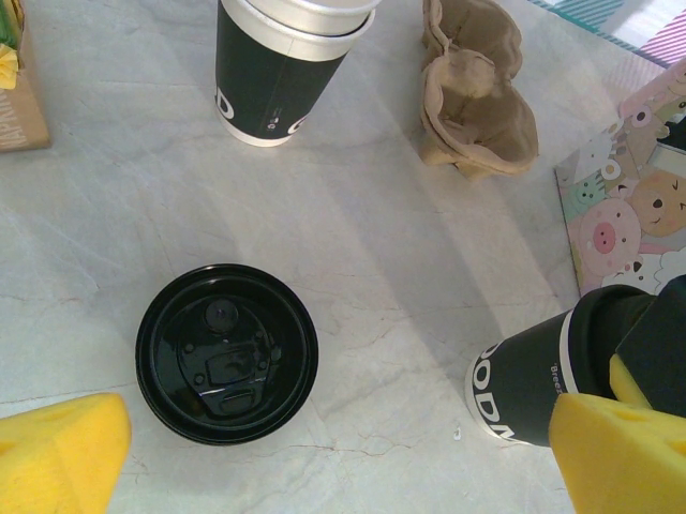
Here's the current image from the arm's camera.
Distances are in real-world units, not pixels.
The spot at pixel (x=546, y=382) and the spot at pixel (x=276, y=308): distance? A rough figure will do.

6 in

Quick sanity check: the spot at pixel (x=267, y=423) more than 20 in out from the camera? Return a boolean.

false

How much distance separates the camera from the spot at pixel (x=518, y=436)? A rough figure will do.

10 in

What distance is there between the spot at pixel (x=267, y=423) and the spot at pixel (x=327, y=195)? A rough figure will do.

7 in

